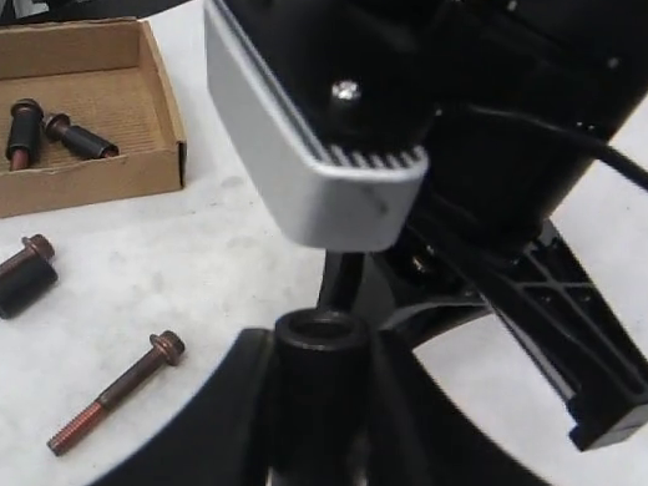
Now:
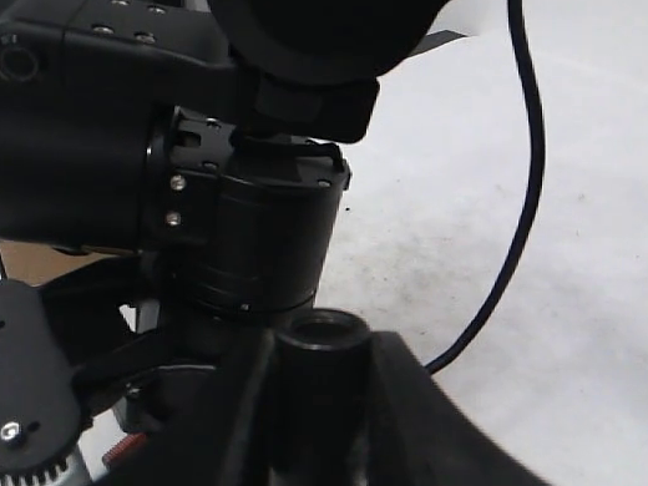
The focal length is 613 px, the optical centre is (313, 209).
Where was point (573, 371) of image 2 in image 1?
hidden
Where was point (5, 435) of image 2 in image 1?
moved
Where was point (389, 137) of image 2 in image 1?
hidden
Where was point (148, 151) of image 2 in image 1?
moved
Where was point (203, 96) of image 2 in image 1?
moved
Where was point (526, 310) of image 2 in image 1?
hidden
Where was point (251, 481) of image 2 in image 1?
on the gripper
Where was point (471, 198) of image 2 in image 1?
hidden
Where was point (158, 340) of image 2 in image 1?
moved
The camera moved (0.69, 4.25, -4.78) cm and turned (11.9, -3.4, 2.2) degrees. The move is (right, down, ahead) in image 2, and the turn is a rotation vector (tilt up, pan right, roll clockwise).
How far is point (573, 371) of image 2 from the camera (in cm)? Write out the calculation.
Same point in image 1: hidden, so can't triangulate
Depth by eye ~ 36.6 cm
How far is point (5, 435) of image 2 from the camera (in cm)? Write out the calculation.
Same point in image 1: it moved, so can't triangulate
Depth by eye ~ 16.3 cm
